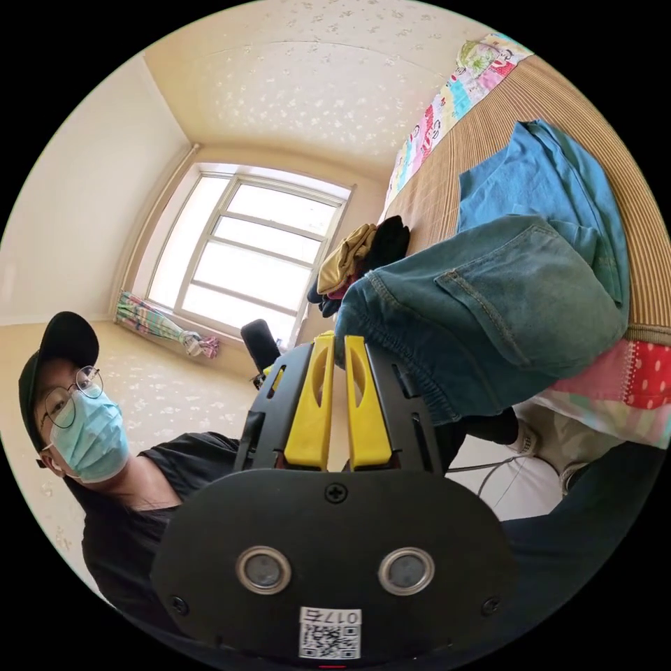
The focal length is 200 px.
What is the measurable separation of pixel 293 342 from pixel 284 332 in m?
0.19

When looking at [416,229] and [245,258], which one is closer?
[416,229]

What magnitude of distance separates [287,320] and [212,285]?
3.212 feet

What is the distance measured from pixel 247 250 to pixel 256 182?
3.104 feet

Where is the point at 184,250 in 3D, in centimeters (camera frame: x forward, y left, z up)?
(185.2, 189.9, 116.8)

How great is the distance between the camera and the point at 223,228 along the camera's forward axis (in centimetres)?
186.3

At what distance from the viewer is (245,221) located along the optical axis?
187.8 centimetres

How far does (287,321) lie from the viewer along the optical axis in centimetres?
204.7

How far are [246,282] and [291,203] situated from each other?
1.06 meters

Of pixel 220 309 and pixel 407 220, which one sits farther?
pixel 220 309

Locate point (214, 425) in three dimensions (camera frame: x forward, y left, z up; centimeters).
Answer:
(97.0, 72.3, -47.5)

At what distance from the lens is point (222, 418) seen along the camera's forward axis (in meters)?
1.08

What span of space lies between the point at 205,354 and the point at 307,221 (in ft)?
5.83

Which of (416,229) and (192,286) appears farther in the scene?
(192,286)

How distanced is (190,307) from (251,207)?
137.9 cm

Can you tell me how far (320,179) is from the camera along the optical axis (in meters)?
1.67

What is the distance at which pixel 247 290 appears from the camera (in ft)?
6.45

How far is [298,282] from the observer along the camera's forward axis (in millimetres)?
2019

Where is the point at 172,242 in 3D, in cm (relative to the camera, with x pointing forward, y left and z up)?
(181.8, 213.4, 131.7)

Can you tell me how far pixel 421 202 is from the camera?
63.4 centimetres

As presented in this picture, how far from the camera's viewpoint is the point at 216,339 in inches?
69.24
